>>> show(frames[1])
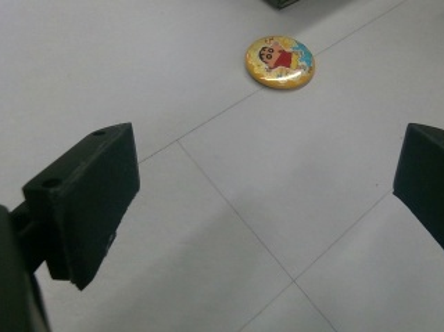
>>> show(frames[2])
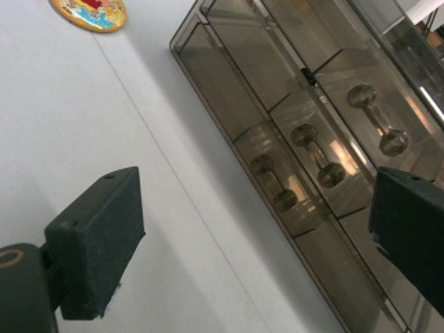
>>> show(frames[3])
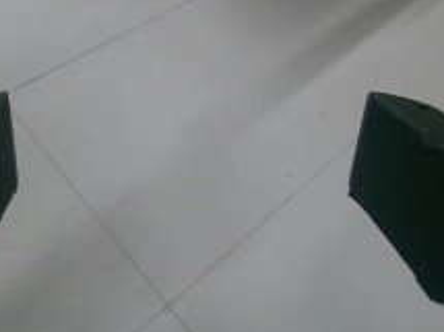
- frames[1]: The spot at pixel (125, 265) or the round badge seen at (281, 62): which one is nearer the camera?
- the spot at pixel (125, 265)
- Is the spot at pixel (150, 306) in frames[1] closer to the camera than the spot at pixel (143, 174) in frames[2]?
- yes
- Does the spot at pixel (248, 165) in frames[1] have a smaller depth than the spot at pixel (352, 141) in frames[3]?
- yes
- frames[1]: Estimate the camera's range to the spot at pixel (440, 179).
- 7.0 cm
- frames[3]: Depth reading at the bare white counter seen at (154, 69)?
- 17.3 cm
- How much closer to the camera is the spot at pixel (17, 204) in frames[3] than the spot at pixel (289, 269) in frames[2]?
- 4.5 cm
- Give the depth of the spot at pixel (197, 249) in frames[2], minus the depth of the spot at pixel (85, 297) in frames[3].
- 2.4 cm
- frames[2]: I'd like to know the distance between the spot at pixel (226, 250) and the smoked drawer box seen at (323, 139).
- 7.7 cm
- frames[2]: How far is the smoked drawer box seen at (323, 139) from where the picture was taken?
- 15.3 cm
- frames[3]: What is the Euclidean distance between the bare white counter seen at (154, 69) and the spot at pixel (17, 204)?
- 7.4 cm
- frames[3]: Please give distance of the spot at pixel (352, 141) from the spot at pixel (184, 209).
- 7.6 cm
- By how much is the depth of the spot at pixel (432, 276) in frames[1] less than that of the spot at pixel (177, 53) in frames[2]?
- 7.8 cm
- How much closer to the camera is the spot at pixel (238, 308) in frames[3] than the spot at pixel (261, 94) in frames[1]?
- 3.7 cm
